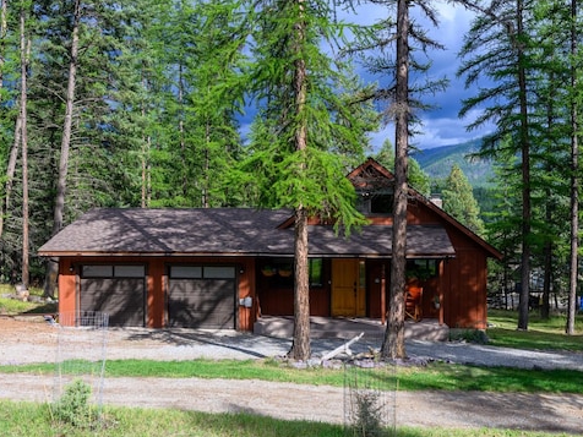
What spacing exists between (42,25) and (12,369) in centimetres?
1911

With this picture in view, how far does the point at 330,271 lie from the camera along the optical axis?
19.4 meters

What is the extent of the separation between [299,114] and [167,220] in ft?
37.5

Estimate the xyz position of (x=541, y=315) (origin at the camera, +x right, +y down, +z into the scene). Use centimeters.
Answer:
(1413, 546, 2870)

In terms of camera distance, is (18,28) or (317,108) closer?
(317,108)

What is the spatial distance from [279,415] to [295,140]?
22.9 ft

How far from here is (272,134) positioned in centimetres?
1290

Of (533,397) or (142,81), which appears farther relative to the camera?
(142,81)

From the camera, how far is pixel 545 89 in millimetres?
21156

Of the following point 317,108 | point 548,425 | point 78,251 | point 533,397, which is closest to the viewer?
point 548,425

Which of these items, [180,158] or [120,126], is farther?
[180,158]

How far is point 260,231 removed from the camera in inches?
798

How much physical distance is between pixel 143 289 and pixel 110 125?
12378 millimetres

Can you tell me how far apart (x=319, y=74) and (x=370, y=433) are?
8923 millimetres

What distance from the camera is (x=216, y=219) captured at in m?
21.8

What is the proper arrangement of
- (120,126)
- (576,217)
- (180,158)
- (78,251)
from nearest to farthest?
(78,251), (576,217), (120,126), (180,158)

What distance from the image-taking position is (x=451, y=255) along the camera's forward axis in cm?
1769

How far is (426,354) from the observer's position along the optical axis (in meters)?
14.4

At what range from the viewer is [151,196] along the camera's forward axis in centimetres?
3390

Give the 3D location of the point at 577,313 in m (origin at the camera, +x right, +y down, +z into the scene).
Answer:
(20.60, 6.89, 36.60)

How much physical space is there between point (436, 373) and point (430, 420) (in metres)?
3.83

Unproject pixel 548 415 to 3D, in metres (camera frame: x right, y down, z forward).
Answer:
(4.45, 3.42, 8.76)

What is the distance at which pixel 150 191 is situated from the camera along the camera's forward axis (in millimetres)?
32939
